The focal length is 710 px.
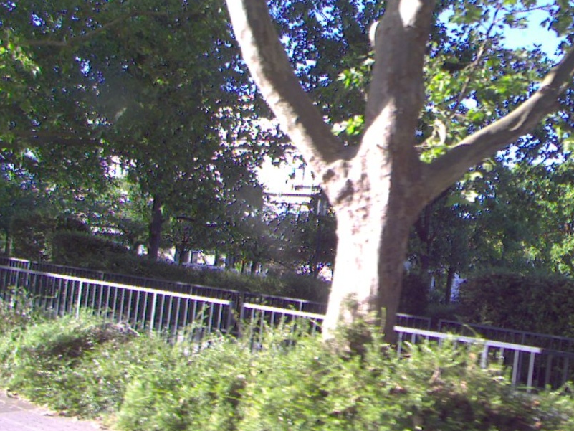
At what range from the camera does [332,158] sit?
5673 millimetres

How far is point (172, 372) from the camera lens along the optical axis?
6.20m

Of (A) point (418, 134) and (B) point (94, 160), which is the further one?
(B) point (94, 160)

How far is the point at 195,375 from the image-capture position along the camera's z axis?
5.79 metres

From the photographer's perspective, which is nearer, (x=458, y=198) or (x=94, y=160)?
(x=458, y=198)

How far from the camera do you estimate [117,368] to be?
6.28m

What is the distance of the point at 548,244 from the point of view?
156 feet

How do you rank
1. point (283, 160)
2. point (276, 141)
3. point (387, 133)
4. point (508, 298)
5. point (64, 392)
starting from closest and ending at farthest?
point (387, 133)
point (64, 392)
point (508, 298)
point (276, 141)
point (283, 160)

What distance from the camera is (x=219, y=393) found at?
17.2ft

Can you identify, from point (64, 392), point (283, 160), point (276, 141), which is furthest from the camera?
point (283, 160)

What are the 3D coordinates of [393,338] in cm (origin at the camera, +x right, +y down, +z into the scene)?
(82, 91, 541)

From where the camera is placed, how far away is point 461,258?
31781 millimetres

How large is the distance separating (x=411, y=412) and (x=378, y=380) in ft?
2.24

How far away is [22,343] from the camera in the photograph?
755 cm

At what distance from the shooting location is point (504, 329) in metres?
10.9

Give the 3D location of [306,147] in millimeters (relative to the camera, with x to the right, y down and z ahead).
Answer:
(171, -506, 5704)

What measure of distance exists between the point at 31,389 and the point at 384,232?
3485 mm

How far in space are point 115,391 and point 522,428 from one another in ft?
10.9

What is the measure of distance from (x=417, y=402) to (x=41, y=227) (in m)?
18.6

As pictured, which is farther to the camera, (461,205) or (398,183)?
(461,205)

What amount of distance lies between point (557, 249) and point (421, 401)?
1770 inches

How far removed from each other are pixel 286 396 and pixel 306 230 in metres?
28.8

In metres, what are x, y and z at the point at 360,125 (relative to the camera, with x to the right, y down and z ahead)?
(0.65, -0.76, 6.31)
